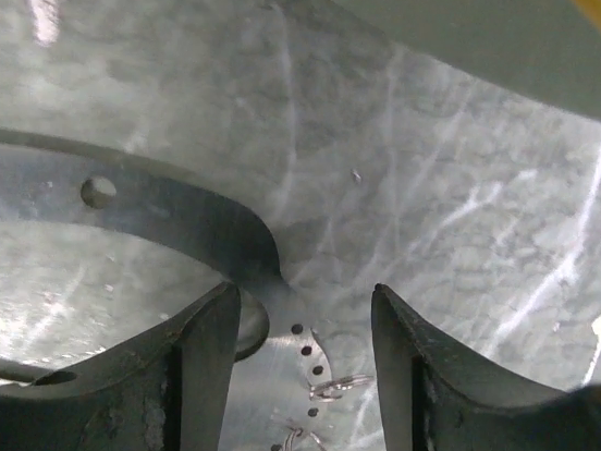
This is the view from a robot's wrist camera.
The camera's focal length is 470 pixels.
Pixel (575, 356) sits 20.0 cm from the camera.
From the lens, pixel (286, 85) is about 14.1 cm away.
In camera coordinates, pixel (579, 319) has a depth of 19.5 cm.
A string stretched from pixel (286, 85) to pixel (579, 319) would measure 15.8 cm.
